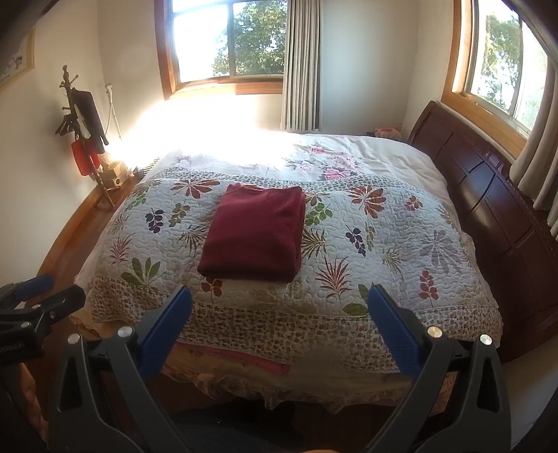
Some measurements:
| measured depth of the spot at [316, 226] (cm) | 55.6 |
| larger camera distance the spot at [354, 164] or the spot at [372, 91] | spot at [372, 91] |
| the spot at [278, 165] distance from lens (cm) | 119.4 |
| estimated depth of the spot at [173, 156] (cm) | 134.1 |
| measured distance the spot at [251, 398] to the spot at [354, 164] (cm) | 131.7 |
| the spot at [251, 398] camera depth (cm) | 71.9 |
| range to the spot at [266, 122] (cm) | 198.2 |
